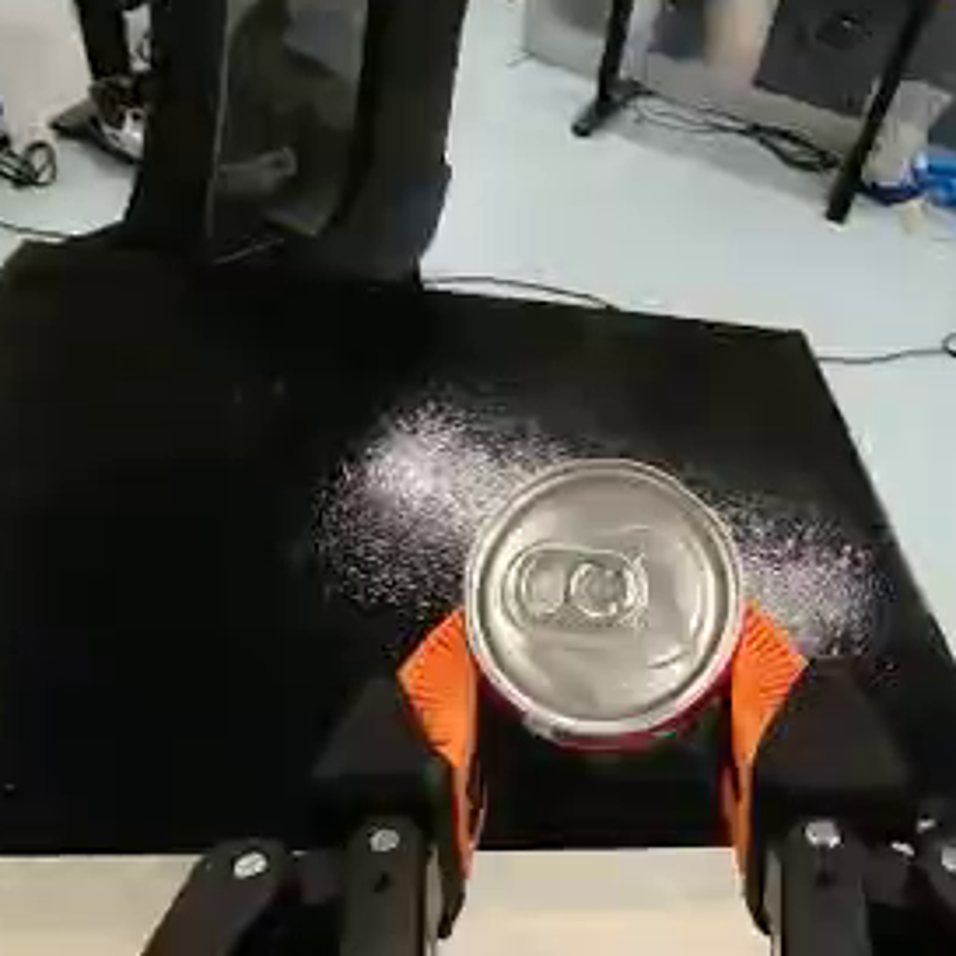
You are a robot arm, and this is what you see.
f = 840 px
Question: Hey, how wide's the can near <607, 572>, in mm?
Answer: roughly 57 mm

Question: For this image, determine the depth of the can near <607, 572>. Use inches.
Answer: roughly 6.9 in

